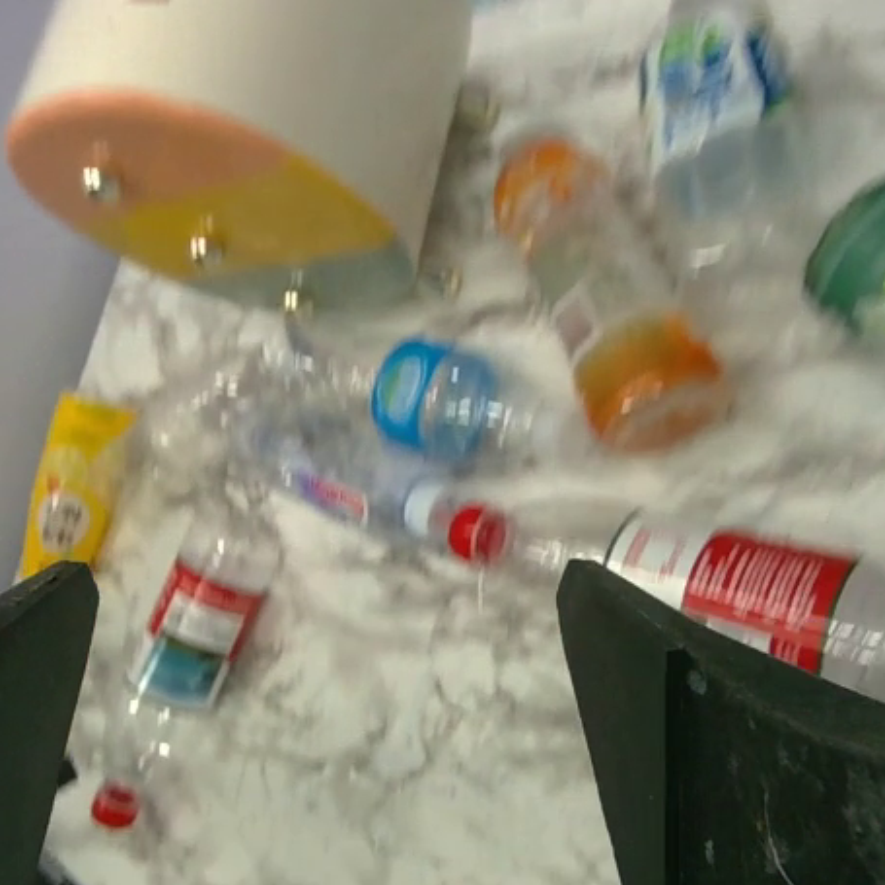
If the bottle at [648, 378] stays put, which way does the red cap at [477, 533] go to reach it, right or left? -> Right
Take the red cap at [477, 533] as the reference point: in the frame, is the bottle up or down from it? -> Up
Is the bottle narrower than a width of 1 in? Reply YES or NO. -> NO
